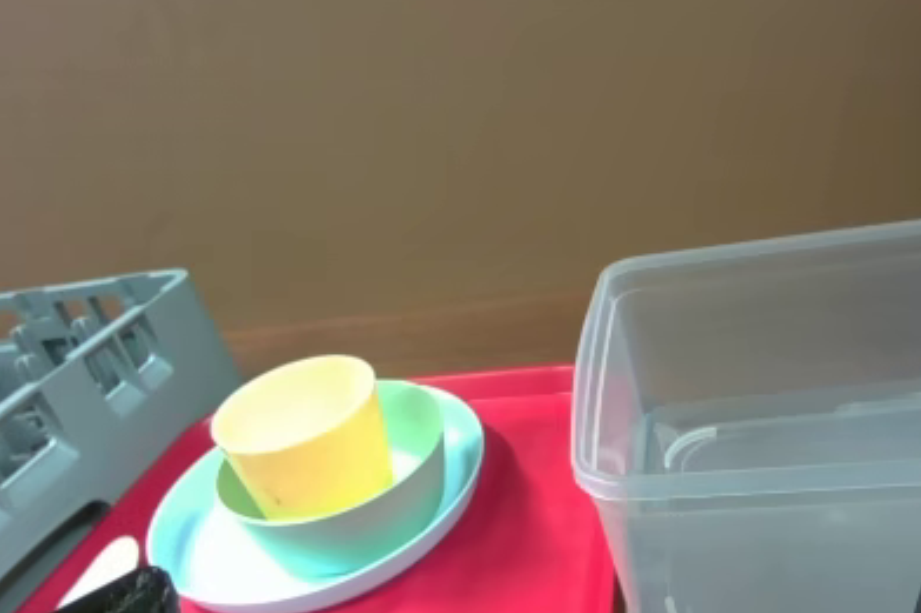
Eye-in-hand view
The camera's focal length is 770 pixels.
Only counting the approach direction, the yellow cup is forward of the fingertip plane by 220 millimetres.
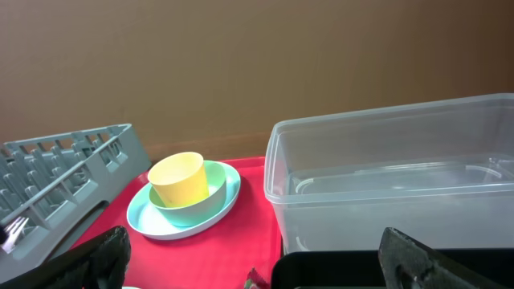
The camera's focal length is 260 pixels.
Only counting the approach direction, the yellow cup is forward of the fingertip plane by 222 millimetres.
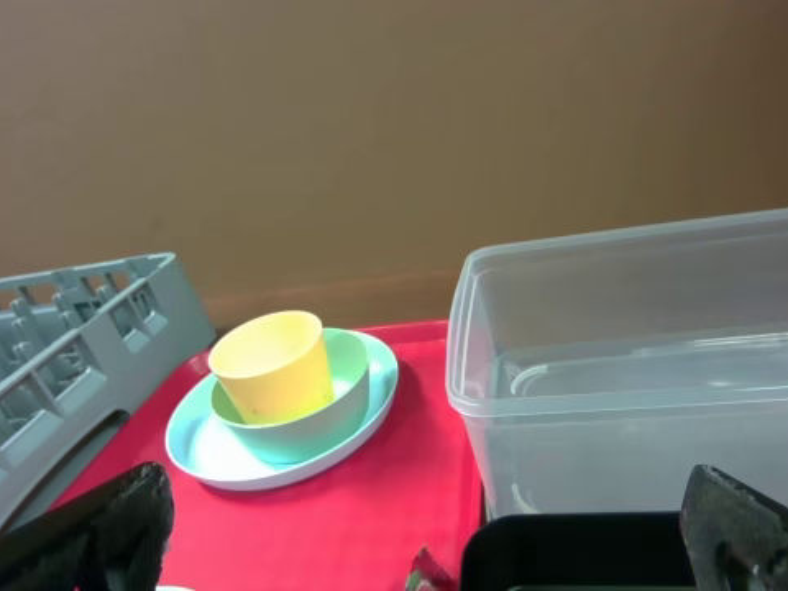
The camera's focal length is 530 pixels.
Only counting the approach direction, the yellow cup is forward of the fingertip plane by 224 millimetres.
